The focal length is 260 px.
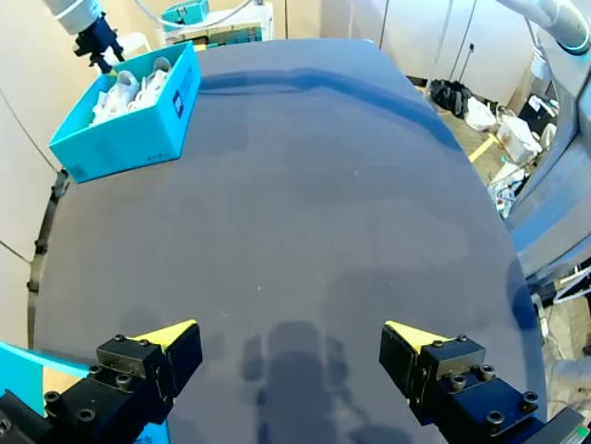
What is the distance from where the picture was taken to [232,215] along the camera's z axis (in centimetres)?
41.1

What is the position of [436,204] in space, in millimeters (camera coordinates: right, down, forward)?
(260, -34, 424)

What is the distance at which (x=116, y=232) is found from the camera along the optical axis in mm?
393

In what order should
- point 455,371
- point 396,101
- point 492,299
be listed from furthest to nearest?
point 396,101, point 492,299, point 455,371

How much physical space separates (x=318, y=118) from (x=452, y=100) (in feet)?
6.830

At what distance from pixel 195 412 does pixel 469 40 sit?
9.330 ft

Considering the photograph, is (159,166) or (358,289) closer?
(358,289)

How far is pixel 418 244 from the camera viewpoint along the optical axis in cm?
38.2

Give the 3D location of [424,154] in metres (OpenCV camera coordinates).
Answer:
(0.277, -0.146, 0.491)

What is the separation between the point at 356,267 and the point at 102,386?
34.8 cm

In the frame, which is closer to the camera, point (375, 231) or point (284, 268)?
point (284, 268)

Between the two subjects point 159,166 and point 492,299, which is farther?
point 159,166

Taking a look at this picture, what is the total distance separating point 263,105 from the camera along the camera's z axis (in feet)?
1.881

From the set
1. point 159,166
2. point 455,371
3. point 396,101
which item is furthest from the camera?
point 396,101

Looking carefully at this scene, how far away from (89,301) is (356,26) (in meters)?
2.340

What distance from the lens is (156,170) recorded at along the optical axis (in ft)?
1.537

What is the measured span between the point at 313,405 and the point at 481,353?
0.916 ft

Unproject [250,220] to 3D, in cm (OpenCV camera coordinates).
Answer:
(-7.2, -0.3, 40.5)

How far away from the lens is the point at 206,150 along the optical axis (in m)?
0.493

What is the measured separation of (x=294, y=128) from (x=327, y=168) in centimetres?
13.2

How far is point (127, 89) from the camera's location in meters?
0.497

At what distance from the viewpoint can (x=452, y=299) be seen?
13.10 inches

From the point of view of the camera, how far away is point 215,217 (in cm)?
40.9
